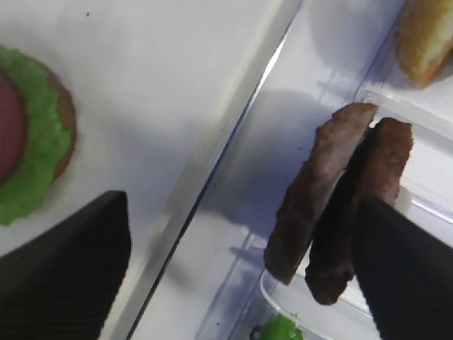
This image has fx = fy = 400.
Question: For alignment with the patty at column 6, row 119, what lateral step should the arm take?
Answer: Should be 14.2 cm left.

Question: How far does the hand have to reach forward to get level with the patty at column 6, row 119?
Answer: 12.0 cm or so.

